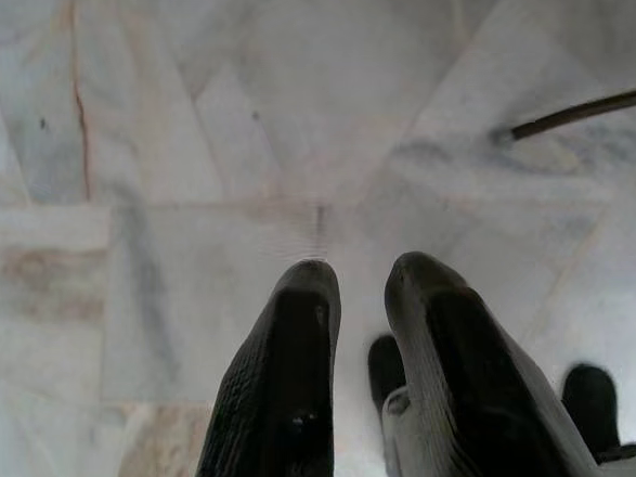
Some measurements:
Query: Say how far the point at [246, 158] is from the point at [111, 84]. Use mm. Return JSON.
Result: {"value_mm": 303}
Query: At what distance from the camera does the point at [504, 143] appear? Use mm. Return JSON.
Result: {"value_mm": 673}
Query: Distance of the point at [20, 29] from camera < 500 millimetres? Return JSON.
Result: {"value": false}
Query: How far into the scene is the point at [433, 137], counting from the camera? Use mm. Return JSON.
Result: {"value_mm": 690}
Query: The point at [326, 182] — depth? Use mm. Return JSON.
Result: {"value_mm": 698}
